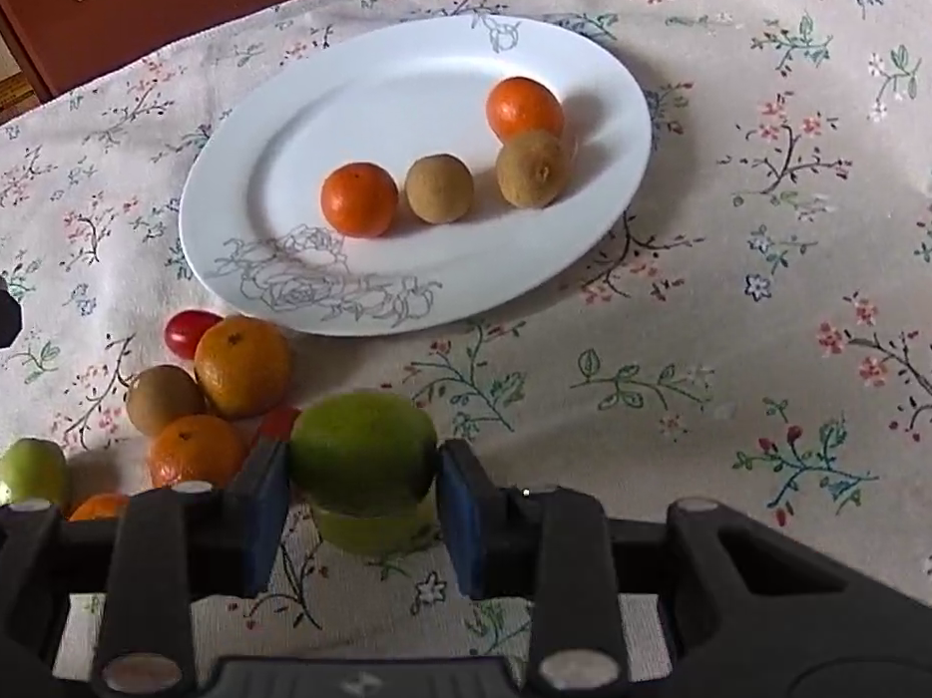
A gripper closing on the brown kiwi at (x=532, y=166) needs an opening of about 2.7 cm.
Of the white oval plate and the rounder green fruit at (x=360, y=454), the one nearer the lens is the rounder green fruit.
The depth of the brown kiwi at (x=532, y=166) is 26.3 cm.
